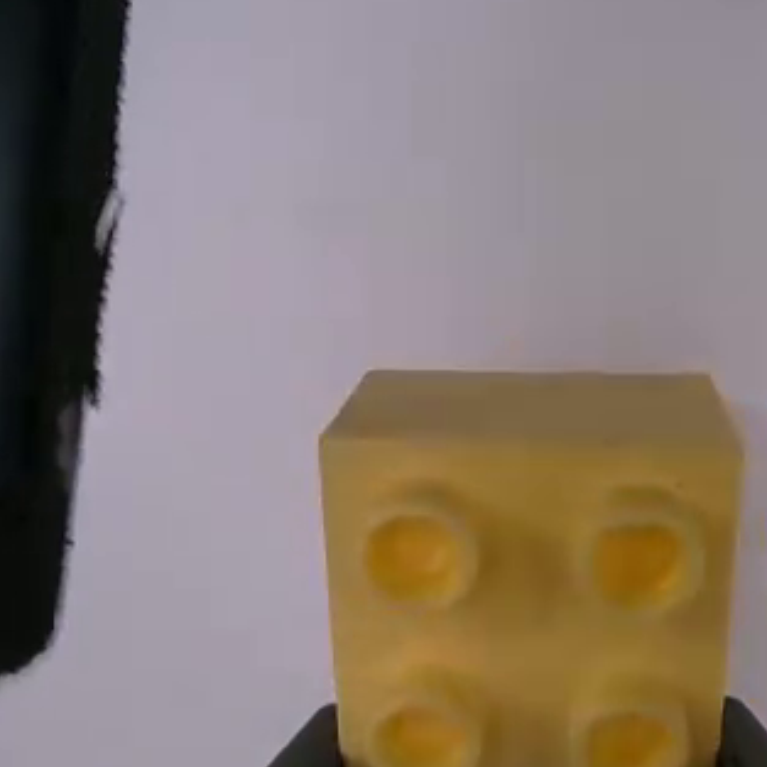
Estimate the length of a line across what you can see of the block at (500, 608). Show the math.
Physical span ≈ 3.1 cm
Edges: (332, 608), (729, 608)
Apparent span = 729 − 332 = 397 px
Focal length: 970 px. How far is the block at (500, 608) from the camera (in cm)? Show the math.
Distance from the camera = focal length × physical span ÷ apparent span = 970 × 3.1 ÷ 397 = 7.6 cm
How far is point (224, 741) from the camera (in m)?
0.26
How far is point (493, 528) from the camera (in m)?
0.07
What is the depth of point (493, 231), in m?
0.27
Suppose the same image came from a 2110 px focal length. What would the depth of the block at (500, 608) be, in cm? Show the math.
Distance from the camera = focal length × physical span ÷ apparent span = 2110 × 3.1 ÷ 397 = 16.5 cm
